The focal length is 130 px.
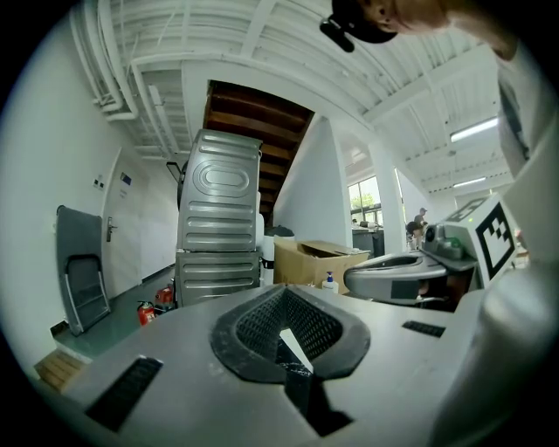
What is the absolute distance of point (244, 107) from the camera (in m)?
1.163

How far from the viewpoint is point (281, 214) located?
2191 mm

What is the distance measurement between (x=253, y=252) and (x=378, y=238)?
1.687 meters

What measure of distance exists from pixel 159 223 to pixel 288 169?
119.41 inches

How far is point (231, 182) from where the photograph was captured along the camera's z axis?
0.782 metres

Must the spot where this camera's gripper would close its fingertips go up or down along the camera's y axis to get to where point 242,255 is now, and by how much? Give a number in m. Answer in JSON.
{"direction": "down", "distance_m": 0.149}

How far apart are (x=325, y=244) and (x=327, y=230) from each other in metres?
0.171

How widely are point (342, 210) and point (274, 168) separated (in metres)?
1.227

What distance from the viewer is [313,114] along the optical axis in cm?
131.6

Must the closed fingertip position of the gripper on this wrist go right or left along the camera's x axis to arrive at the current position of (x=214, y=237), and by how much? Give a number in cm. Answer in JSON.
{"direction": "left", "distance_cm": 39.6}

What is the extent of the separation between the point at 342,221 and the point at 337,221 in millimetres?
57

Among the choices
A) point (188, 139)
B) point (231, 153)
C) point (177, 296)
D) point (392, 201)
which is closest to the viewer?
point (177, 296)

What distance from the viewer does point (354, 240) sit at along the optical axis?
1.260 m

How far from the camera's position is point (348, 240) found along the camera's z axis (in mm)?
1114

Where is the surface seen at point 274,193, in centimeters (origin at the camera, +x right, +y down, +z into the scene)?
(-13.0, -49.7, 225.0)

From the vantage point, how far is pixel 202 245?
0.669 metres

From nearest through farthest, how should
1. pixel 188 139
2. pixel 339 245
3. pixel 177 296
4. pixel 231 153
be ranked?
pixel 177 296 < pixel 231 153 < pixel 339 245 < pixel 188 139

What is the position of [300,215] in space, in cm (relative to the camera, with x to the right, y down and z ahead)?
(23.6, -9.0, 172.9)

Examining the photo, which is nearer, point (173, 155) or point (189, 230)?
point (189, 230)

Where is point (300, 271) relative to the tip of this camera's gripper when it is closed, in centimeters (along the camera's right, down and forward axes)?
(9.6, 23.9, 62.7)

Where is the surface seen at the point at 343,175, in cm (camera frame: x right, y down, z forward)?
(61.1, -46.8, 120.4)

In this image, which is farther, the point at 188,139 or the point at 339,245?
the point at 188,139

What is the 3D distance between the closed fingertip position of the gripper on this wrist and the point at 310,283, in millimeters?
641

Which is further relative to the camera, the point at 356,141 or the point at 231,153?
the point at 356,141

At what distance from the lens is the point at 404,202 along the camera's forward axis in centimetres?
258.5

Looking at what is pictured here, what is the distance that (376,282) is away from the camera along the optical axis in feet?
0.331

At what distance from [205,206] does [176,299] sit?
568 mm
